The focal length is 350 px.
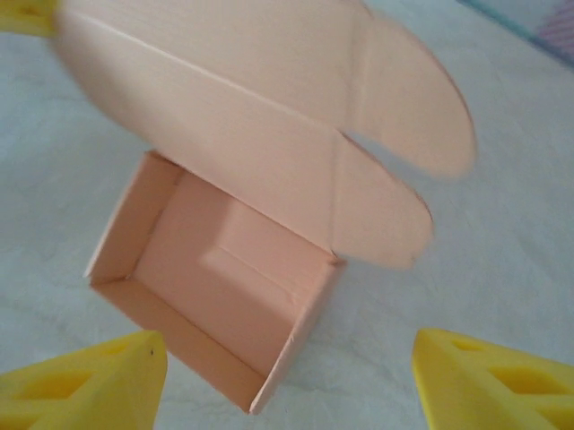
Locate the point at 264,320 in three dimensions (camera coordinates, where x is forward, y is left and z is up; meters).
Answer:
(0.258, 0.014, -0.076)

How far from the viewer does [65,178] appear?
32.2 cm

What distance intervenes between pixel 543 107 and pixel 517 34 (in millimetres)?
97

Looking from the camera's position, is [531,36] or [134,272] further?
[531,36]

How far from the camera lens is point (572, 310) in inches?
10.31

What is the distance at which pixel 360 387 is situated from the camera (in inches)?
9.80

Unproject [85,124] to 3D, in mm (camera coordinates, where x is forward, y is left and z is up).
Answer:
(343, 194, 90)

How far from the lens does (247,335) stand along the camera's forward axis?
0.845 ft

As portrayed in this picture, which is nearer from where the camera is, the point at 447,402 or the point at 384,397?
the point at 447,402

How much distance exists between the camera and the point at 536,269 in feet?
0.898

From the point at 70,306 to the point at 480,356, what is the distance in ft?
0.975

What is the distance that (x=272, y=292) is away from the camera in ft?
0.856

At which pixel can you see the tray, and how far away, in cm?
[215, 279], 27.1 cm

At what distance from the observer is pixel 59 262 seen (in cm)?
29.3

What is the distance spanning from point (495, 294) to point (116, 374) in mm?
281

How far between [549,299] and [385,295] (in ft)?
0.406

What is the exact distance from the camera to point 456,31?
368mm
